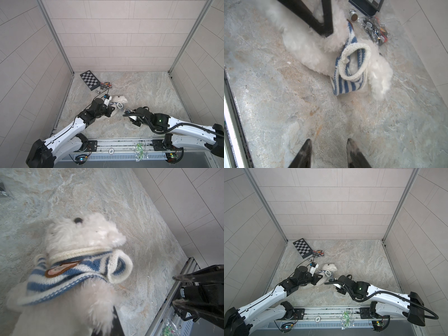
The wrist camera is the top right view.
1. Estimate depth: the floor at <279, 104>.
0.206 m.
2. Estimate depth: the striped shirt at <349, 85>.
0.176 m.
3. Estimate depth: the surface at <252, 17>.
0.240 m.
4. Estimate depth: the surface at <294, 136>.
0.198 m.
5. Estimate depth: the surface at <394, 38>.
0.466 m.
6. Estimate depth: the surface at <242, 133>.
0.167 m.
